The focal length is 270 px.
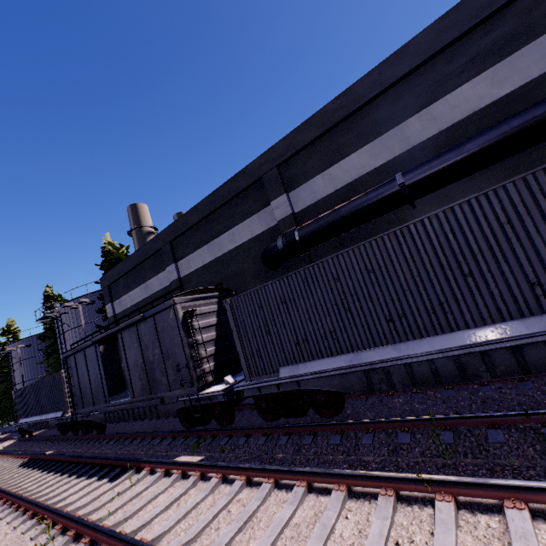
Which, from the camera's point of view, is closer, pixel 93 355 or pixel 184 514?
pixel 184 514

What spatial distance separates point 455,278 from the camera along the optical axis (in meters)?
5.39

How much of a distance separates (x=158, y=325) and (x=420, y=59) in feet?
44.1

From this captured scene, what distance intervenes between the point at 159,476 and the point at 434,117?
14039mm

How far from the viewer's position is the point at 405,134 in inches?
396

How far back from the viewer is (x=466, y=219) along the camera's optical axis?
5.26m

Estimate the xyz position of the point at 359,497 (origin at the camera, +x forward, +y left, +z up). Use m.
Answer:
(4.34, -1.38, -3.57)

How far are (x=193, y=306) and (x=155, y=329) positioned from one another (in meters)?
1.71

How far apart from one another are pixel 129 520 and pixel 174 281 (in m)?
13.2

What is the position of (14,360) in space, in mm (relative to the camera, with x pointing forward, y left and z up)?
(41406, 39271, -13263)

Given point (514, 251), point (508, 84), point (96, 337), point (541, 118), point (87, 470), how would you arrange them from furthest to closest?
1. point (96, 337)
2. point (87, 470)
3. point (508, 84)
4. point (541, 118)
5. point (514, 251)

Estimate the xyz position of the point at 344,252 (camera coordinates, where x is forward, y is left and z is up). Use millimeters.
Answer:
(6648, -1735, 488)

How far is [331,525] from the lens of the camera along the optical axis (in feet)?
12.8

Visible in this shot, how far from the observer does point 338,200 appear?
11.6 m

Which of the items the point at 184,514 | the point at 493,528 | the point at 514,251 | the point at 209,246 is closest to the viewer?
the point at 493,528

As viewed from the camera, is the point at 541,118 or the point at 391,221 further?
the point at 391,221

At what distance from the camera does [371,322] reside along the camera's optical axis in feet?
20.8

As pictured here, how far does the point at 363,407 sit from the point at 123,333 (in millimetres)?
10040

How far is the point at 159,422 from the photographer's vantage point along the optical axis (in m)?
13.6

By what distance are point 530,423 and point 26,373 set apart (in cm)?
5523

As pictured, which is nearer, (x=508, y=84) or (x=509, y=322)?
(x=509, y=322)

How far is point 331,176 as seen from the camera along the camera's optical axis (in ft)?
38.4

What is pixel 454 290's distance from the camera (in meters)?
5.39
